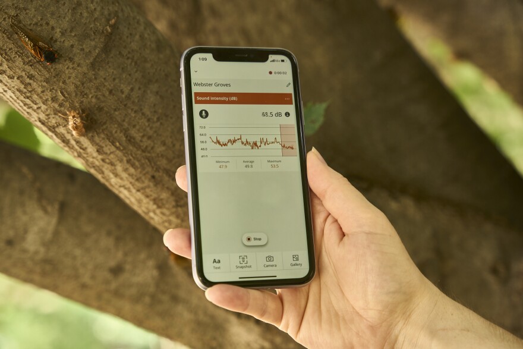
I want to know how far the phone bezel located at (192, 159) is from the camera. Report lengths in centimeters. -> 40.5 cm
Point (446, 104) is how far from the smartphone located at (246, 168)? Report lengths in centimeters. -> 21.5 cm
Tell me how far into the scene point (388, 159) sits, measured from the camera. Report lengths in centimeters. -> 51.7 cm
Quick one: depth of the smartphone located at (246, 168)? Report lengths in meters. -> 0.412 m
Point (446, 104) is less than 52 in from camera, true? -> yes
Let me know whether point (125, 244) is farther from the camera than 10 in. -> yes
